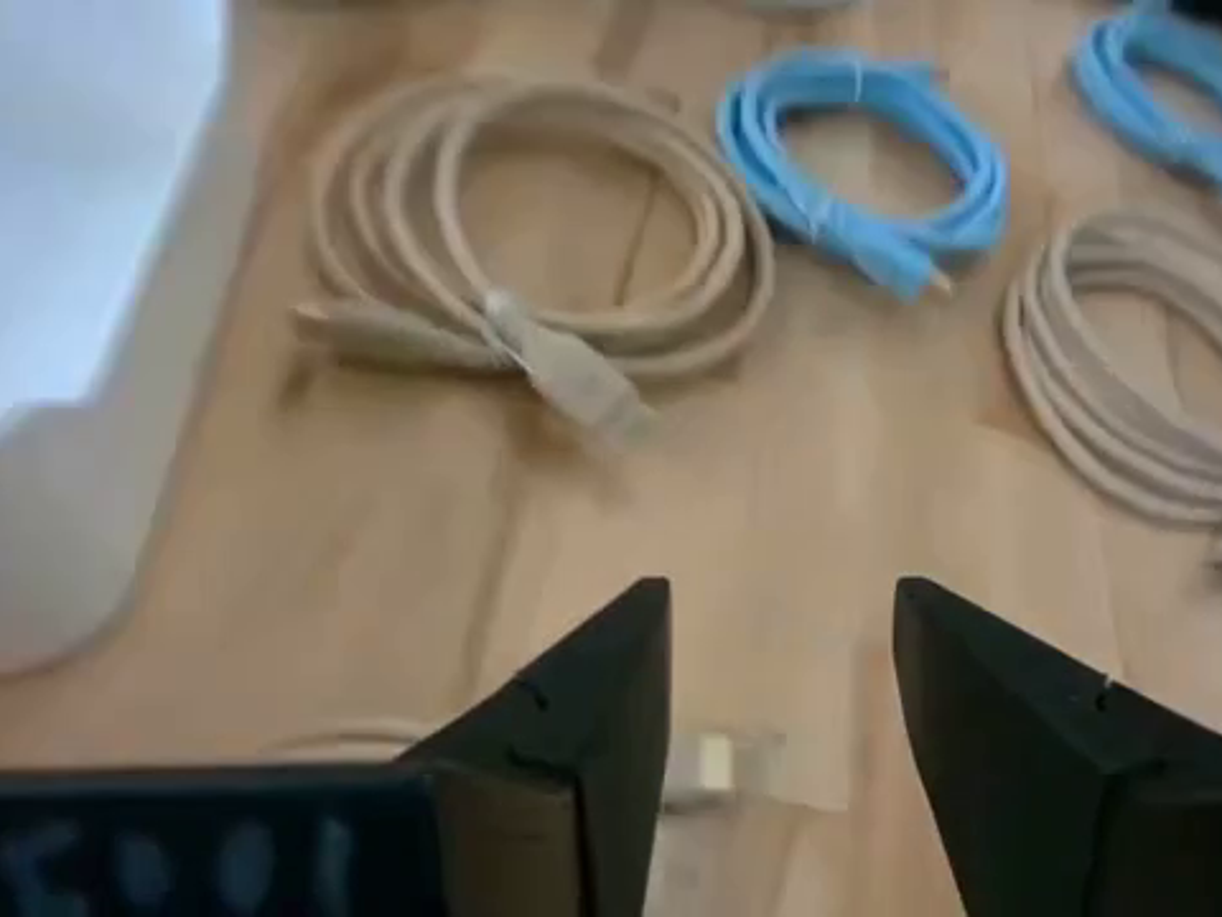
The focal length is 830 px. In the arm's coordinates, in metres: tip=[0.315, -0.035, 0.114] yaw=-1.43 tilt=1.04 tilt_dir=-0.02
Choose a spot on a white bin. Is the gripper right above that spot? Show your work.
White bin: pixel (62, 258)
Where the gripper would land: (632, 834)
Error right in the image ≈ -0.182 m
Error up in the image ≈ 0.146 m
Image right, in the arm's axes = (cos(yaw), sin(yaw)) = (cos(-1.43), sin(-1.43)) = (0.140, -0.990)
Image up, in the arm's axes = (-sin(yaw), cos(yaw)) = (0.990, 0.140)
Move = error right × image right + error up × image up = -0.182 × (0.140, -0.990) + 0.146 × (0.990, 0.140) = (0.119, 0.201) m
Goal = tip + move = (0.315, -0.035) + (0.119, 0.201) = (0.434, 0.166) m
Length of the move = √(0.119² + 0.201²) = 0.234 m
Lined up (within 0.02 m)? 0.234 ≥ 0.02, so no
